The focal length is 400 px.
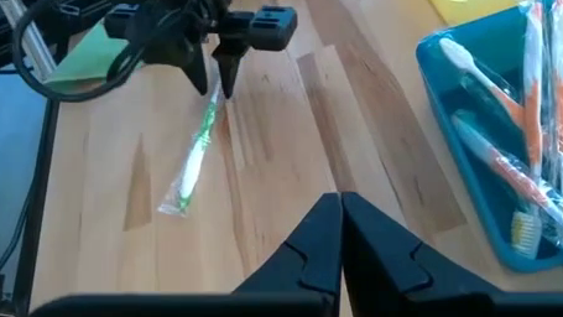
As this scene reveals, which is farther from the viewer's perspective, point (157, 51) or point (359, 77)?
point (359, 77)

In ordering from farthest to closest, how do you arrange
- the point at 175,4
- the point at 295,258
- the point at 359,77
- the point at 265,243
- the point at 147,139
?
the point at 147,139 → the point at 359,77 → the point at 265,243 → the point at 175,4 → the point at 295,258

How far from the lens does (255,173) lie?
1.259 feet

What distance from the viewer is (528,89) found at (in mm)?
270

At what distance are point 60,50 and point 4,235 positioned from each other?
54.17 inches

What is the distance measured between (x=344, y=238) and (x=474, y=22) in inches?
11.13

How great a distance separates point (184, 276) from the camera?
1.177 ft

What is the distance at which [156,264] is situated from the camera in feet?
1.230

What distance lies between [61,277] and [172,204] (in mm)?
128

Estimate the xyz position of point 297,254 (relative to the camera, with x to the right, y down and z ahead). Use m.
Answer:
(0.003, 0.016, 0.070)

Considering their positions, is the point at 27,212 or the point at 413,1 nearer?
the point at 413,1

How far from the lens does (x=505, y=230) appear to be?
274mm

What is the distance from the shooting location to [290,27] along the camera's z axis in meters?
0.356

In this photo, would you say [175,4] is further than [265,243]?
No

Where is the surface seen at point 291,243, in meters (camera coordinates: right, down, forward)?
(0.002, 0.015, 0.075)

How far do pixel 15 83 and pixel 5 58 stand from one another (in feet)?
5.934

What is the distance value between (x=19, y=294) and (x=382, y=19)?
458 millimetres

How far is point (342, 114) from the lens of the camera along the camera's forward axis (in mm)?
381

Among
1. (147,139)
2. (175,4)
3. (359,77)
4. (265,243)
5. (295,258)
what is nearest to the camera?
(295,258)

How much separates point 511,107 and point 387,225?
0.251 m

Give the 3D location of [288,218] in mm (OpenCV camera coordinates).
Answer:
(7, 52, 351)

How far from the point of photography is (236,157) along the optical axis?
400 millimetres

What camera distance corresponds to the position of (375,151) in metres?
0.351
